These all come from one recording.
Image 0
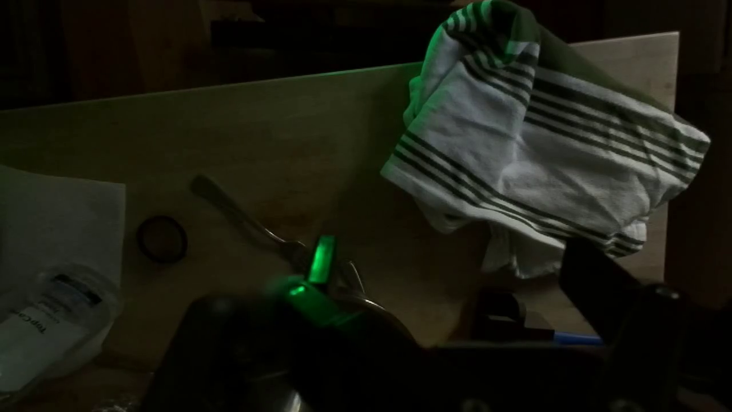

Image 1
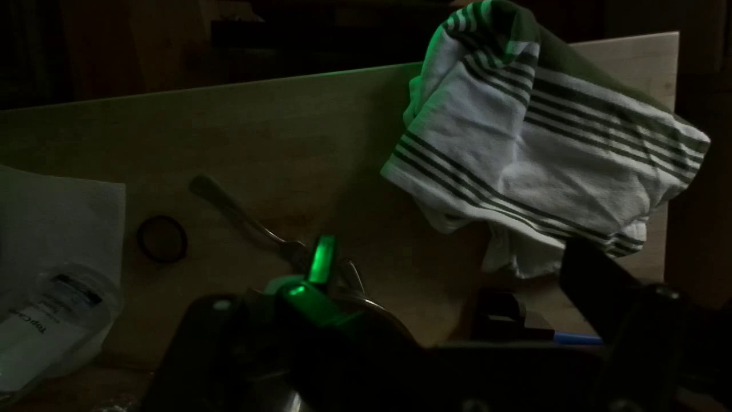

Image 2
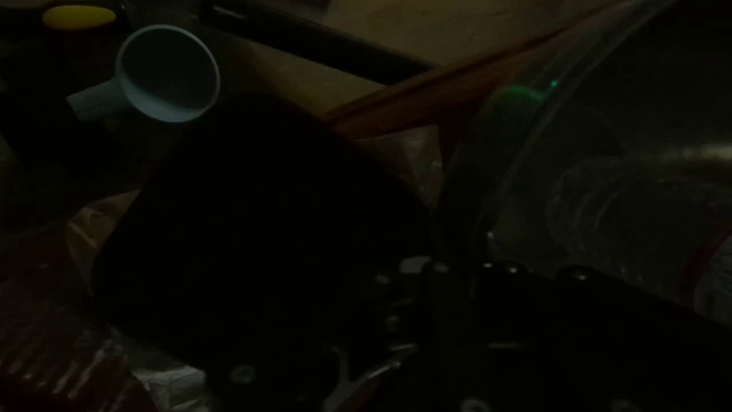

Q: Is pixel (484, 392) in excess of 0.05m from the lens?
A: yes
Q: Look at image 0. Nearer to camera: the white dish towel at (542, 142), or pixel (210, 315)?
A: pixel (210, 315)
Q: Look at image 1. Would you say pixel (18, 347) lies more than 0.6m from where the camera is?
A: no
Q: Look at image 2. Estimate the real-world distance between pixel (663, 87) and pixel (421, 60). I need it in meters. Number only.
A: 0.221
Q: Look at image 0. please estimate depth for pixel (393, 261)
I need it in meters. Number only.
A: 0.529
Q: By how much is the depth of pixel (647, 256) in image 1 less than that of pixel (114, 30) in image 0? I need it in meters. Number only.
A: 0.775
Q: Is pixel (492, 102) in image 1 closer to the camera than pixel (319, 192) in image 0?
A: yes
